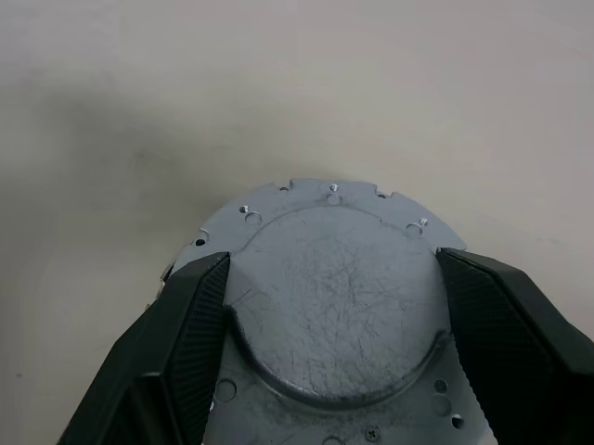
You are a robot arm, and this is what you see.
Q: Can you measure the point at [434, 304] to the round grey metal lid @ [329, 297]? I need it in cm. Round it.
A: 3
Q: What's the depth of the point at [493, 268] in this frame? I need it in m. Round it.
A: 0.08
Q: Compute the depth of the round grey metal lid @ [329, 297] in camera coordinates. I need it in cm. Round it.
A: 9
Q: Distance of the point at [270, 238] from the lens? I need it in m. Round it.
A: 0.10
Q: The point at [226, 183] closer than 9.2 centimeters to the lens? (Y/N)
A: N.
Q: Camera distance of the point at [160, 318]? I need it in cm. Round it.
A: 6
